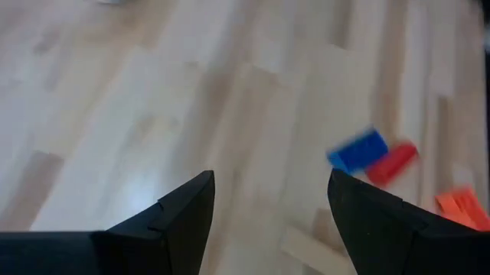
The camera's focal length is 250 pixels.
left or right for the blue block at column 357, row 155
right

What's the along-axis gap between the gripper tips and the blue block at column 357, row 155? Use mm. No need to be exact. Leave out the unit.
162

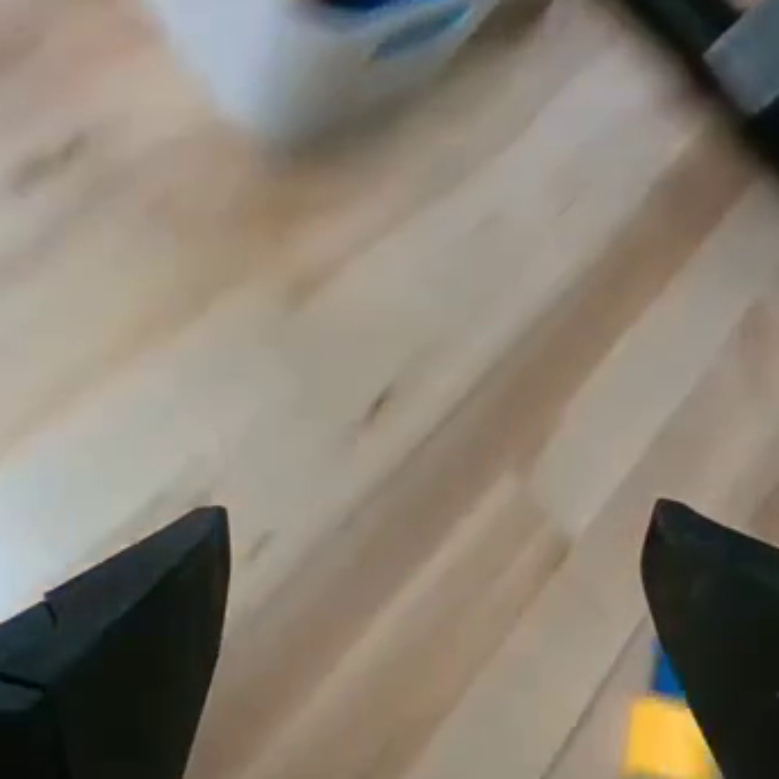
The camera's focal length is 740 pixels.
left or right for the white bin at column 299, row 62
left

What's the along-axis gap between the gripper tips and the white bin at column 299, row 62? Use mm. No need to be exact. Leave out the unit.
195

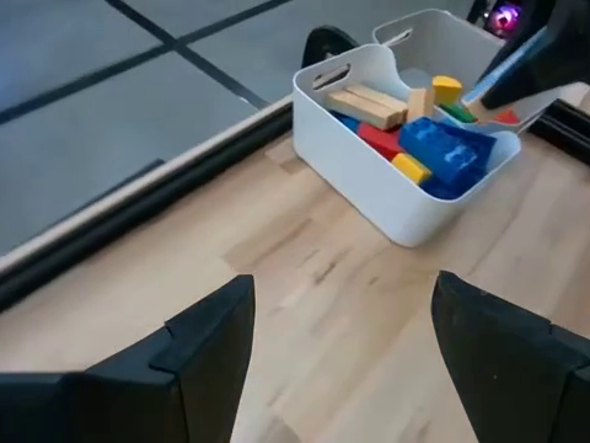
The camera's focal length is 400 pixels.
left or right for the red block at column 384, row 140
right

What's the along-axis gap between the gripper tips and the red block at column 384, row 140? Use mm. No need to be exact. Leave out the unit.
297

